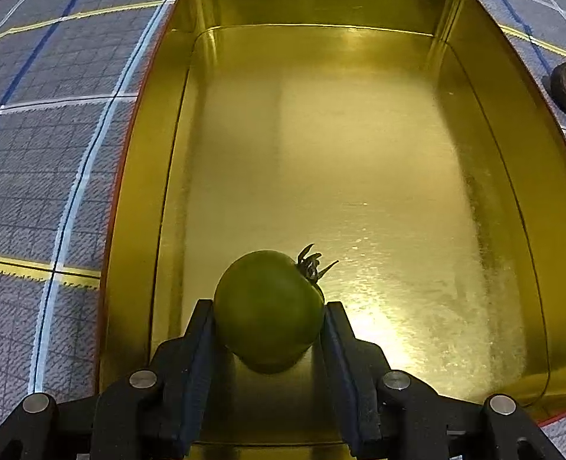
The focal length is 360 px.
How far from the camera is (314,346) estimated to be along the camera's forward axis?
0.135 m

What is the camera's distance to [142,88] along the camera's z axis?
0.407ft

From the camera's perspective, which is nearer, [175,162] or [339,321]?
[339,321]

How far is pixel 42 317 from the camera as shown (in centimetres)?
13.6

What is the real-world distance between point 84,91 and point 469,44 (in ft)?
0.812

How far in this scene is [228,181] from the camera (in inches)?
6.44

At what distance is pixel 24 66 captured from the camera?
0.686 feet

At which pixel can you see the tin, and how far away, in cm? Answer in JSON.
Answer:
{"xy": [556, 146], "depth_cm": 12.4}

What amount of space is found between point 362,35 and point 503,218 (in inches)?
5.70

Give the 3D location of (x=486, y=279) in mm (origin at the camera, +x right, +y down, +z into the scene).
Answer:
(93, 23, 146)

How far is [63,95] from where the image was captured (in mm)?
192

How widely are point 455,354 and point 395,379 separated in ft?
0.245

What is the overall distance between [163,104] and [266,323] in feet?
0.350

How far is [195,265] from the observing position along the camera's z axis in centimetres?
14.7

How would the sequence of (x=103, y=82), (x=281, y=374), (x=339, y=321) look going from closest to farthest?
(x=339, y=321)
(x=281, y=374)
(x=103, y=82)

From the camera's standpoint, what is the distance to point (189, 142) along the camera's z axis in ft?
0.564

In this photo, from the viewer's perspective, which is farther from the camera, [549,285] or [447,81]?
[447,81]

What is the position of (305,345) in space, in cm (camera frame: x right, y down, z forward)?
(0.7, 3.7, 11.2)
